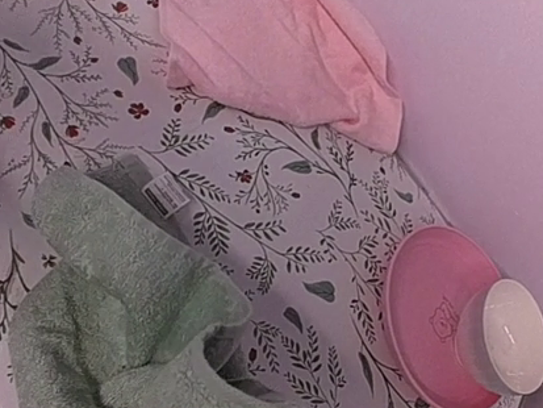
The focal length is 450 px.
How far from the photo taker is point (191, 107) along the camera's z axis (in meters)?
0.39

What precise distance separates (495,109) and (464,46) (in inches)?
2.86

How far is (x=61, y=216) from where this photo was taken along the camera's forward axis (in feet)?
0.78

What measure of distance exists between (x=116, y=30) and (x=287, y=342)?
0.32 meters

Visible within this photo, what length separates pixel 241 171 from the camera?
38.6cm

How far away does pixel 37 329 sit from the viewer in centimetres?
23.9

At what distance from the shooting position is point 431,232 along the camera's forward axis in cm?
43.2

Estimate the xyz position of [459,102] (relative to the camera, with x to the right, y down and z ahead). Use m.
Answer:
(0.197, -0.111, 0.438)

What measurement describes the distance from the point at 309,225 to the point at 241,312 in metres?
0.15

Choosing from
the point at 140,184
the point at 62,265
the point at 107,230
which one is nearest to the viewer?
the point at 107,230

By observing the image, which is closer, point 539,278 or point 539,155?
point 539,155

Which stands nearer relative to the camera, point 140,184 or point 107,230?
point 107,230

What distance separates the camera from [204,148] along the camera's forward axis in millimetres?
379

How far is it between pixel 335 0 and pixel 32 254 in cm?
38.8

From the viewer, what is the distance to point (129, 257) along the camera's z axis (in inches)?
9.57

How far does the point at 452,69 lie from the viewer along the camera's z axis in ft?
1.40

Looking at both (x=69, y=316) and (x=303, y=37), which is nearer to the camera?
(x=69, y=316)

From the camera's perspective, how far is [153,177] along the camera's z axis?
34.5 centimetres

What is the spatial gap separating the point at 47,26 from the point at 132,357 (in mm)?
293

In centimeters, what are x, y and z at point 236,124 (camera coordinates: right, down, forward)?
(-3.3, -7.2, 40.5)

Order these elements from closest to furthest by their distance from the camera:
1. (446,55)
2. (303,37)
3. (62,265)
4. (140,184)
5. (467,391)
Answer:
(62,265), (140,184), (467,391), (446,55), (303,37)

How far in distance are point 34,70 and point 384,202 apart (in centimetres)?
35.7

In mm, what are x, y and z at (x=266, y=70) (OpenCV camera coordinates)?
(-7, -129, 424)
